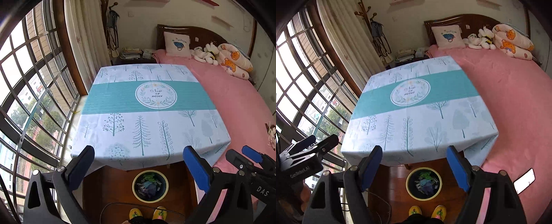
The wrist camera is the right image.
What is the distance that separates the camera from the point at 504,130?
1.231 ft

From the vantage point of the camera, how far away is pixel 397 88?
55.3 cm

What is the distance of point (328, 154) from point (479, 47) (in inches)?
77.40

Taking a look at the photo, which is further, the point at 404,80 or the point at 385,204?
the point at 385,204

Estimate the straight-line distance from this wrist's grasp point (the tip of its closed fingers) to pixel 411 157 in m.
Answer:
0.267

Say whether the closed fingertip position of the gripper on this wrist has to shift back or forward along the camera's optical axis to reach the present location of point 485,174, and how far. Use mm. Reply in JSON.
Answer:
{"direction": "back", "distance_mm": 64}

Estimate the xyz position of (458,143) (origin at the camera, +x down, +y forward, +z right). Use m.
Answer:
(0.077, 0.296, 0.135)

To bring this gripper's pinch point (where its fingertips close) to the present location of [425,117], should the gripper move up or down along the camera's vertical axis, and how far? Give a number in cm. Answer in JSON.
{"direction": "up", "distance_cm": 3.8}

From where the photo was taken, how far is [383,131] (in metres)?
0.402

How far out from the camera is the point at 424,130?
35.4 cm

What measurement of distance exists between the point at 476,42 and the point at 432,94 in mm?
1292

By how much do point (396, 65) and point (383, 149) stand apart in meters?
1.210

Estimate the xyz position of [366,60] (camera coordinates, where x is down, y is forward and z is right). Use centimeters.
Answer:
(-58.4, 86.2, -47.7)

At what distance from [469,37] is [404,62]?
40.62 inches

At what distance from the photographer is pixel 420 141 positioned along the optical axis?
1.094 feet

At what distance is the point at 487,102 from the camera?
49.8 centimetres

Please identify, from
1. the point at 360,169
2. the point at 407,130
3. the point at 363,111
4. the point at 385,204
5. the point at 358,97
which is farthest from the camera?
the point at 358,97

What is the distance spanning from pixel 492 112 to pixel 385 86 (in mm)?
634

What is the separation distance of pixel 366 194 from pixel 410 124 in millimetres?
901

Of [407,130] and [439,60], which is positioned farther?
[439,60]

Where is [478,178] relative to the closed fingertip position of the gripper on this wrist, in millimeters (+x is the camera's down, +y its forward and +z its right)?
(11, -68, 50)

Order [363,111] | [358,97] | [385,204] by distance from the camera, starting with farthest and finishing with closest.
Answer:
[358,97] → [385,204] → [363,111]

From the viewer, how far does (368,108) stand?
524mm

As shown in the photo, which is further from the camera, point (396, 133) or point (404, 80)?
point (404, 80)

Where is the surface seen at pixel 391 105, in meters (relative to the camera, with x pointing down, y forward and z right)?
(-0.060, 0.481, -0.108)

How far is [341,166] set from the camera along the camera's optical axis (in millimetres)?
700

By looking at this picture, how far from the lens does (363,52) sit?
2.600ft
